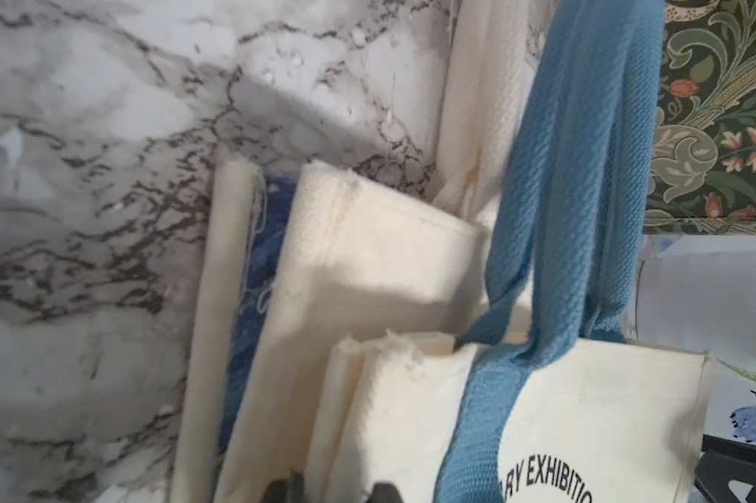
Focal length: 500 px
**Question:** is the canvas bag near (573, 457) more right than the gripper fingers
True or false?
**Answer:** true

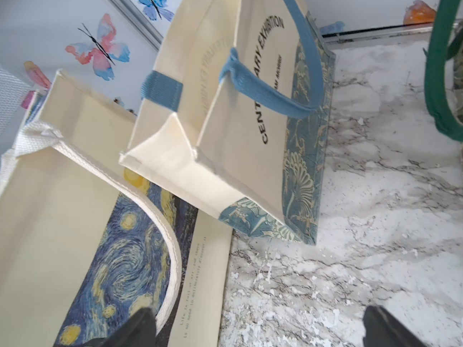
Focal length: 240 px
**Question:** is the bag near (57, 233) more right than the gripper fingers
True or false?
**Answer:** false

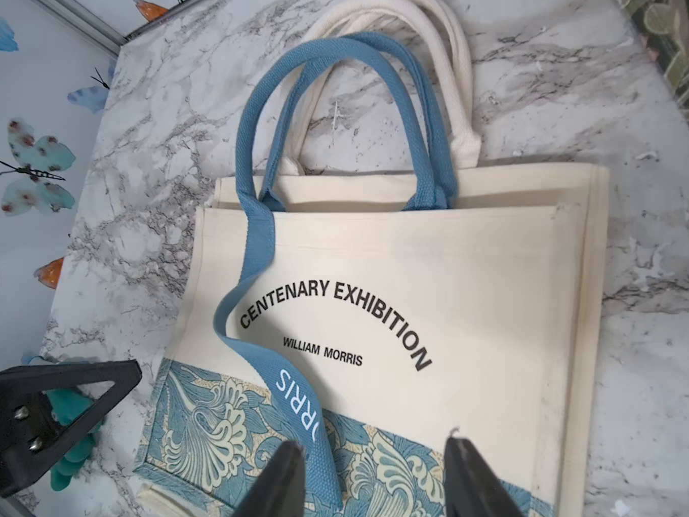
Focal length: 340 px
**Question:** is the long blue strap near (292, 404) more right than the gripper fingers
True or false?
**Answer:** false

